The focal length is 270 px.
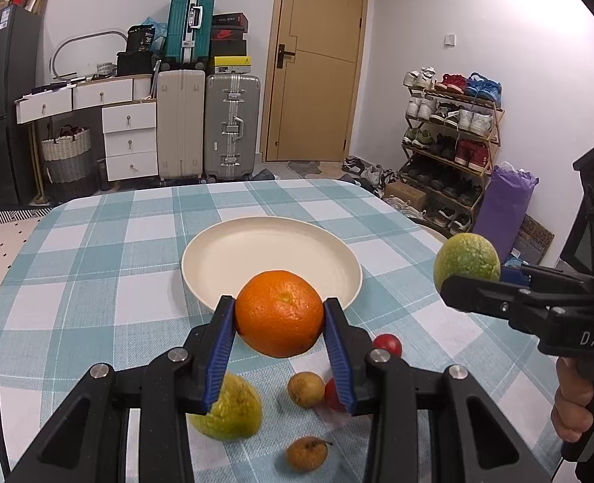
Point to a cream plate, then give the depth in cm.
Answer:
(243, 249), 41.3 cm

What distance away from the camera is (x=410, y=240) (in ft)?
1.743

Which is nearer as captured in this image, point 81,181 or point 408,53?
point 81,181

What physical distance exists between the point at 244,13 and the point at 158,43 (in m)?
0.885

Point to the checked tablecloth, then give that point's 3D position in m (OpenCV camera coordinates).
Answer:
[90,266], at (-0.316, 0.042, 0.322)

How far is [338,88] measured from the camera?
255.1cm

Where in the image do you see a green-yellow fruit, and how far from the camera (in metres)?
(234, 415), 0.158 metres

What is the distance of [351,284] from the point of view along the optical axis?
353 mm

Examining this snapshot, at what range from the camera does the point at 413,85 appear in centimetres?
175.6

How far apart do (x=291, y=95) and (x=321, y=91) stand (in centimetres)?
33.7

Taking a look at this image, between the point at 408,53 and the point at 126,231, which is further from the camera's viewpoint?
the point at 408,53

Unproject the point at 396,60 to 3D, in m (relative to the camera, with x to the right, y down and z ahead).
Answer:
(1.062, -1.829, 2.160)

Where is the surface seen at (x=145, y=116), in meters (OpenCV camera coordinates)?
(-1.080, -0.901, 1.564)

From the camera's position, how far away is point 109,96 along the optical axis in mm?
1362

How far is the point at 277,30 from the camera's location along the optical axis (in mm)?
1964

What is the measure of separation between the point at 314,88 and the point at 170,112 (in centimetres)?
151.8

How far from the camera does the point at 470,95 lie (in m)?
1.390

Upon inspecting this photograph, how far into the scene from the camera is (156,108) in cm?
156.9

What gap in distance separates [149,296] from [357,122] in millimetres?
3100

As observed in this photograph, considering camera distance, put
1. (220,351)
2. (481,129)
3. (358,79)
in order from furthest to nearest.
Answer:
(358,79)
(481,129)
(220,351)
